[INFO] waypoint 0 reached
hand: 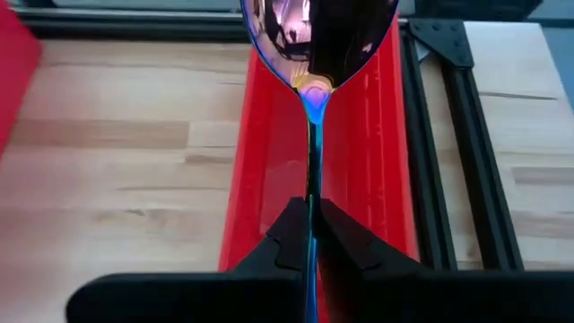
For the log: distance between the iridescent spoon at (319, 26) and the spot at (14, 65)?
about 336 mm
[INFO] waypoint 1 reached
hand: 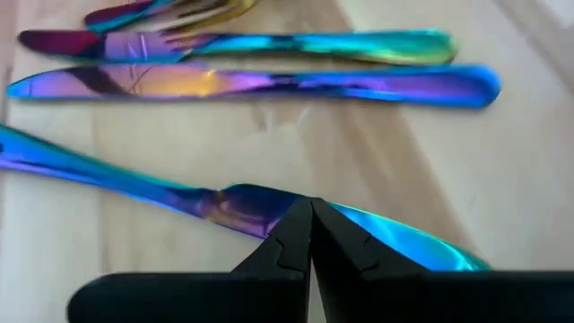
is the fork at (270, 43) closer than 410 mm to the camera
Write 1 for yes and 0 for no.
1
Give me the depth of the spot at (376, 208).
about 144 mm
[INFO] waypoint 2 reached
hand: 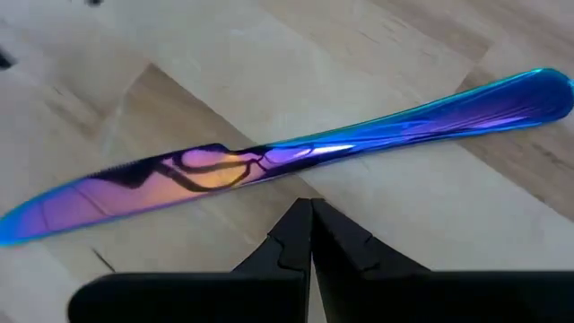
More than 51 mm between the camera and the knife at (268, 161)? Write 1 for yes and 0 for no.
1
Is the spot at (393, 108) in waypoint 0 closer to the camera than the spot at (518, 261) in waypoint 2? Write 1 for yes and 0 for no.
0
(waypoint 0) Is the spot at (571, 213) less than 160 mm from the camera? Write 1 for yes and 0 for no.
0
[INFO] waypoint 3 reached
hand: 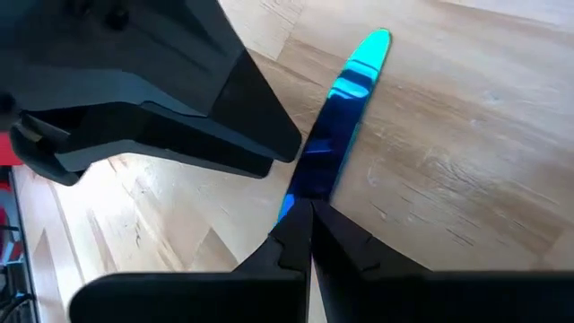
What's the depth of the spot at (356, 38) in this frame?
about 105 mm
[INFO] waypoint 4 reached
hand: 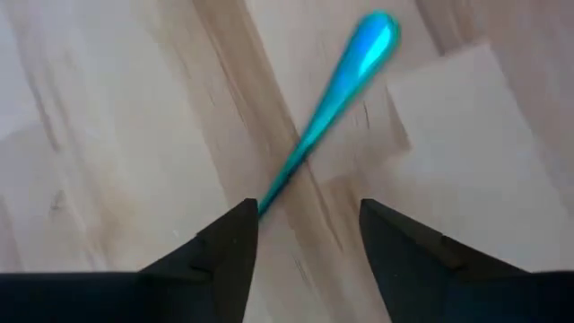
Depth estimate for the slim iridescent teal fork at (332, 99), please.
about 130 mm
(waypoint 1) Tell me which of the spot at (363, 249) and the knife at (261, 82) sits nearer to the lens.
the spot at (363, 249)
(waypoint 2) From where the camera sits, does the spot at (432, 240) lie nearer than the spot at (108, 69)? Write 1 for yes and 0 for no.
1
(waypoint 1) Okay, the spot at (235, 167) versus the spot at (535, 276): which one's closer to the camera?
the spot at (535, 276)
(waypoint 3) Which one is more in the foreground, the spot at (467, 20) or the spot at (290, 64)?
the spot at (467, 20)
